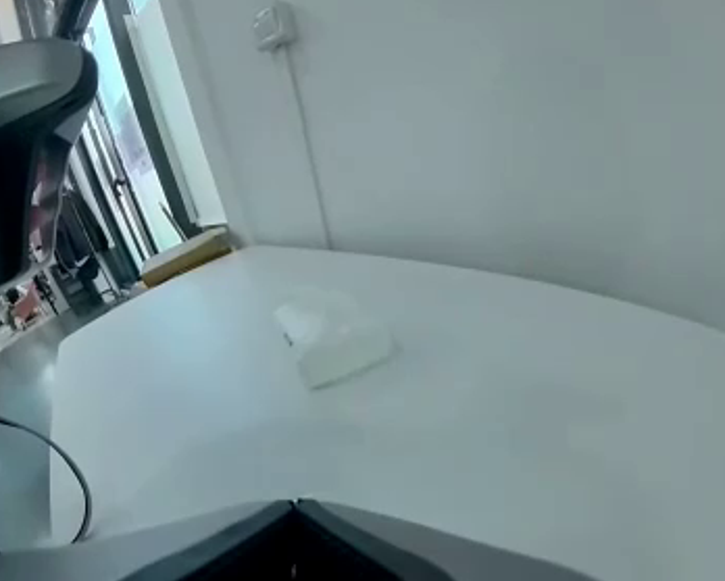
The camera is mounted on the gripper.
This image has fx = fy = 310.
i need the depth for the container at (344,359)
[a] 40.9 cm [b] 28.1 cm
b
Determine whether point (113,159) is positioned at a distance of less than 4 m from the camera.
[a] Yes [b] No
a
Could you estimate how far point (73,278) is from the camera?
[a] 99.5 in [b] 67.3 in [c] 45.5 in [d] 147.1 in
a
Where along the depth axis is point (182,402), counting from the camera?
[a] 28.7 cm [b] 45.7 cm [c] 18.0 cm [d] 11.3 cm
a
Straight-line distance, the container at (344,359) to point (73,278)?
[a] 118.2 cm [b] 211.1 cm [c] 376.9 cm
c
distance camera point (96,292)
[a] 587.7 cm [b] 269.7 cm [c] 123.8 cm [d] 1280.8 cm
b
